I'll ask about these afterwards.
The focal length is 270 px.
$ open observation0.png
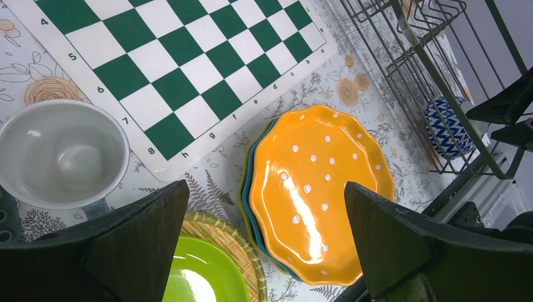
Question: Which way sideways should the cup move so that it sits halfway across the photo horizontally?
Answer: Right

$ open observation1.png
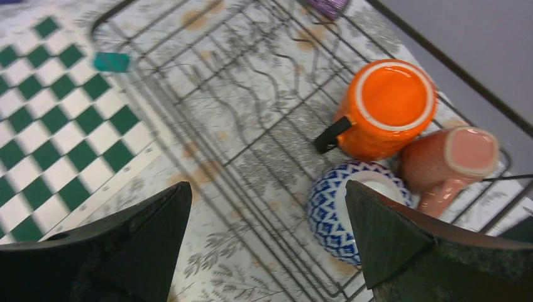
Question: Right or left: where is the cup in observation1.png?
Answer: Right

